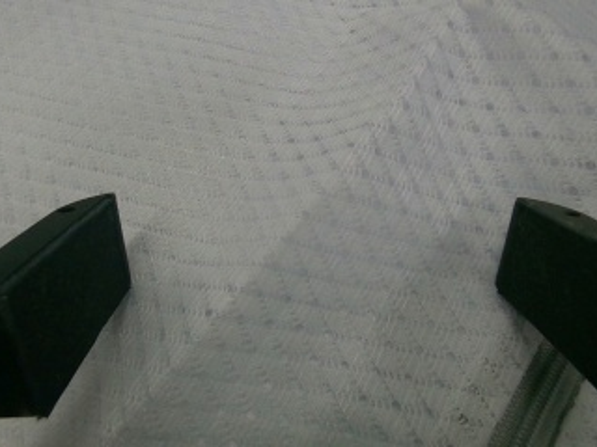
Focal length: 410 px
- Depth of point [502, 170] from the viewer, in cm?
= 15
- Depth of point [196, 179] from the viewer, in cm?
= 15
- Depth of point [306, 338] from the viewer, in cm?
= 12
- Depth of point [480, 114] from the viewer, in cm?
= 15
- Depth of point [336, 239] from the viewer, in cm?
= 13
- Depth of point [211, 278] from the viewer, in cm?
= 13
